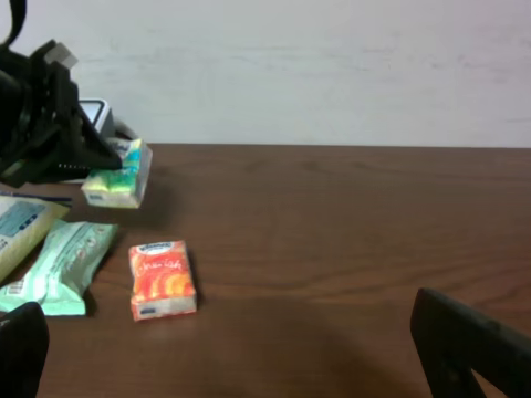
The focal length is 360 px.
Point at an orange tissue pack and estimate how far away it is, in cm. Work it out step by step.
Position in the image: (163, 297)
Opposite edges: (134, 283), (190, 275)
Apparent size = sqrt((190 - 134)**2 + (283 - 275)**2) = 57 px
Physical size ~ 4.7 cm
Depth = focal length * physical size / apparent size = 360 * 4.7 / 57 = 29.7 cm
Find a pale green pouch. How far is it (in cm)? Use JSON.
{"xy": [54, 282], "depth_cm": 29.1}
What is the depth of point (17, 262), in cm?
33.9
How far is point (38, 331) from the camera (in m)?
0.091
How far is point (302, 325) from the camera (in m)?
0.292
